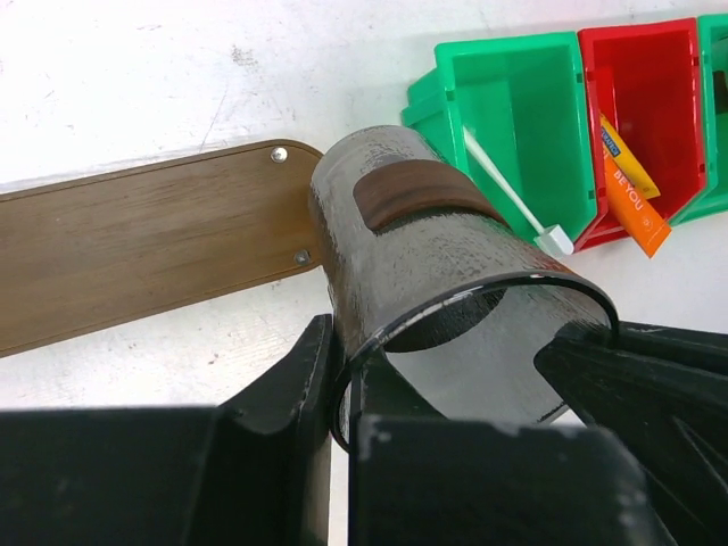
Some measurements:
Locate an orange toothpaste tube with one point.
column 631, row 199
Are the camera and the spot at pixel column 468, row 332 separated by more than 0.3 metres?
No
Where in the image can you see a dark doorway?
This image doesn't seem to have a dark doorway in it.
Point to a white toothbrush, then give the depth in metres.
column 506, row 188, 0.37 metres
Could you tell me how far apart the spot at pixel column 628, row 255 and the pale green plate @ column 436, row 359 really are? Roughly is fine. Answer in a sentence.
I don't see a pale green plate.
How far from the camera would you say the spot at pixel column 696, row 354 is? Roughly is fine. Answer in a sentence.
The spot at pixel column 696, row 354 appears at a camera distance of 0.11 metres.
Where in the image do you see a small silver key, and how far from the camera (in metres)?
I can't see the small silver key here.
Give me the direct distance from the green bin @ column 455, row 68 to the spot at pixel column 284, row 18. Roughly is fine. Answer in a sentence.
The estimated distance from the spot at pixel column 284, row 18 to the green bin @ column 455, row 68 is 0.14 metres.
